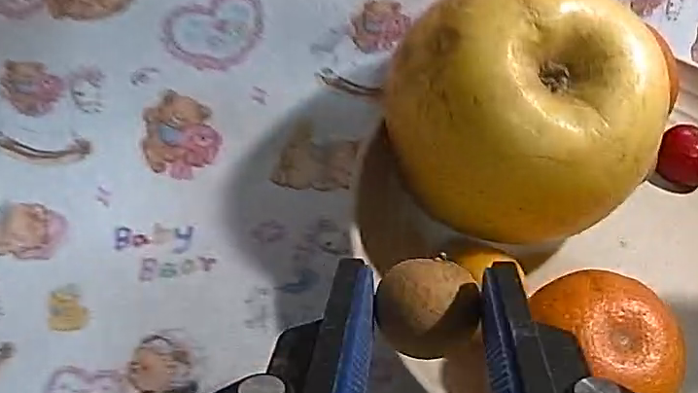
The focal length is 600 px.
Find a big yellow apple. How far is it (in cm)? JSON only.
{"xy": [521, 107], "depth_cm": 15.4}
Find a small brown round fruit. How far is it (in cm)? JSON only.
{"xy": [426, 308], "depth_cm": 11.7}
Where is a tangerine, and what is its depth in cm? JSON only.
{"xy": [613, 336], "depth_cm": 13.6}
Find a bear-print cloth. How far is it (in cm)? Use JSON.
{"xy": [35, 78], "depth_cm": 17.7}
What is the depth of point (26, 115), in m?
0.183
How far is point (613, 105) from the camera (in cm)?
15.8
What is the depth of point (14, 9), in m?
0.158
